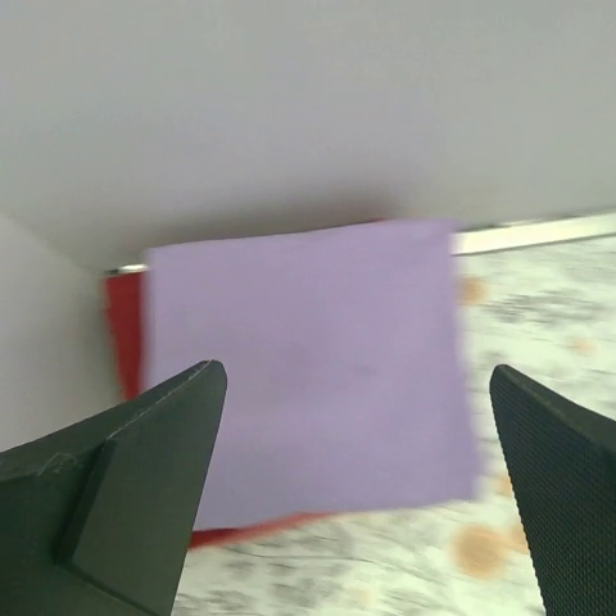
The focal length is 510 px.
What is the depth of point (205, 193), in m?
0.36
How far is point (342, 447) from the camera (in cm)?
34.5
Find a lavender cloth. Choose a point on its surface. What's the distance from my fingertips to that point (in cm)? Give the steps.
Where the fingertips would meet: at (353, 373), depth ~ 14.9 cm
Lavender cloth: at (330, 324), depth ~ 36.3 cm
Forward = object depth - fingertip depth = 36.3 - 14.9 = 21.4 cm
Right of the fingertips ~ -1.9 cm
Down from the fingertips ~ -1.0 cm
Total distance = sqrt(forward**2 + right**2 + down**2) = sqrt(21.4**2 + (-1.9)**2 + (-1.0)**2) = 21.5 cm
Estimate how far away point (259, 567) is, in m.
0.38
